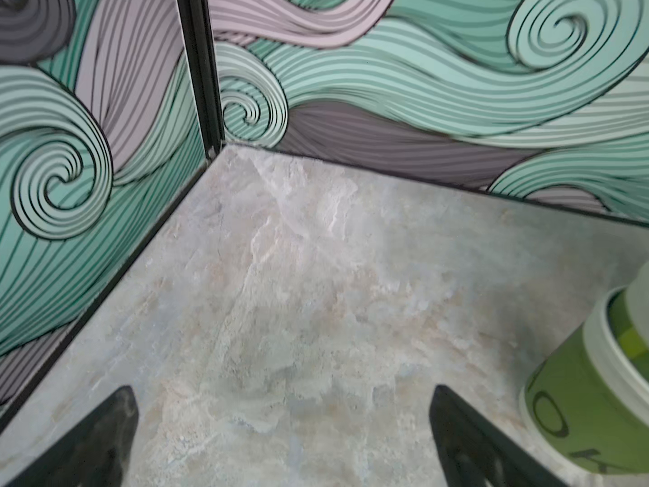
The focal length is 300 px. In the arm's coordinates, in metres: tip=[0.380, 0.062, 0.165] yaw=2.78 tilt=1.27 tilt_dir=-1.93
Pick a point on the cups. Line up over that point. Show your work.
Cups: at (631, 367)
Going straight down, the gripper lands: below the image
Error right in the image: about 0.189 m
Error up in the image: about 0.033 m
Image right, in the arm's axes = (cos(yaw), sin(yaw)) = (cos(2.78), sin(2.78)) = (-0.935, 0.354)
Image up, in the arm's axes = (-sin(yaw), cos(yaw)) = (-0.354, -0.935)
Move = error right * image right + error up * image up = 0.189 * (-0.935, 0.354) + 0.033 * (-0.354, -0.935) = (-0.188, 0.036) m
New position = tip + move = (0.380, 0.062) + (-0.188, 0.036) = (0.192, 0.098) m
Distance to move = sqrt((-0.188)^2 + 0.036^2) = 0.191 m
Already lined up (within 0.02 m)? 0.191 >= 0.02, so no
